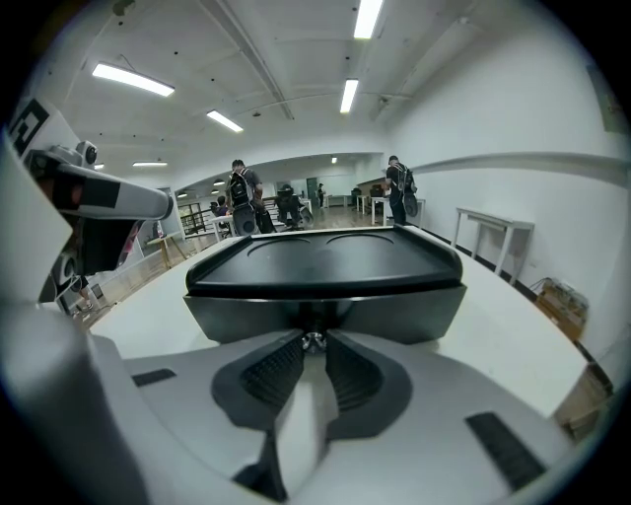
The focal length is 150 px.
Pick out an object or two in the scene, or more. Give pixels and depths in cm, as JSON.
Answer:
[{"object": "shiny packet", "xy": [314, 342], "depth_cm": 10.7}]

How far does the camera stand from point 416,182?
2833 millimetres

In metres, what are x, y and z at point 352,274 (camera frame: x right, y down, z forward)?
(0.029, 0.015, 0.121)

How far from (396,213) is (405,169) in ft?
2.631

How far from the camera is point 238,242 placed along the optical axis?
192 millimetres

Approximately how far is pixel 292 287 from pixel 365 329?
0.236 ft

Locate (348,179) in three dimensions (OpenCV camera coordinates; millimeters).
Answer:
(1132, -2785, 4952)

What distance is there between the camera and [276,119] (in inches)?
126.49

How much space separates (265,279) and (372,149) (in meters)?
5.010

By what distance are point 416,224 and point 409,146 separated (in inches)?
71.93

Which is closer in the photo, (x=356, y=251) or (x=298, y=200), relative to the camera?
(x=356, y=251)

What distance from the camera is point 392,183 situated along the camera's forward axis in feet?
7.524

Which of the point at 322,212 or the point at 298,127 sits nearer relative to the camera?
the point at 298,127

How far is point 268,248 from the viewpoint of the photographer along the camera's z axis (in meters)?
0.184

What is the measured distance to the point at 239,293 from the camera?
0.119 meters

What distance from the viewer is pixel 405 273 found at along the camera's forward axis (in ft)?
0.378

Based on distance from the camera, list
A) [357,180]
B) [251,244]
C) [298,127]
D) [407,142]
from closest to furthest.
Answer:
1. [251,244]
2. [407,142]
3. [298,127]
4. [357,180]

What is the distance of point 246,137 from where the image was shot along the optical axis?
3399 mm
